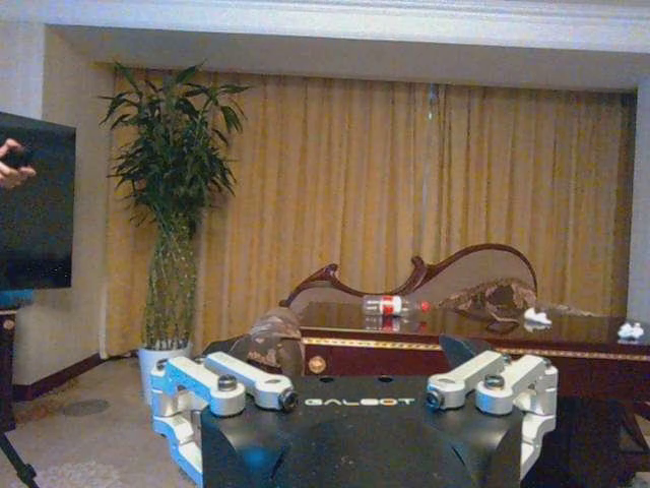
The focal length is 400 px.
the spot at pixel (199, 87) to the spot at pixel (254, 141) straight line (m):
0.68
viewer distance to the spot at pixel (183, 180) (m):
2.43
the spot at pixel (562, 44) distance from viewpoint (m):
2.36
the spot at pixel (369, 56)/the spot at pixel (448, 249) farther from lens:
spot at pixel (448, 249)
the spot at pixel (254, 141) camera depth (m):
3.15
true distance the spot at pixel (369, 56) to the spot at pixel (72, 383) (m):
2.96
distance camera to the spot at pixel (72, 383) (m):
2.69
depth of the spot at pixel (199, 87) (m):
2.54
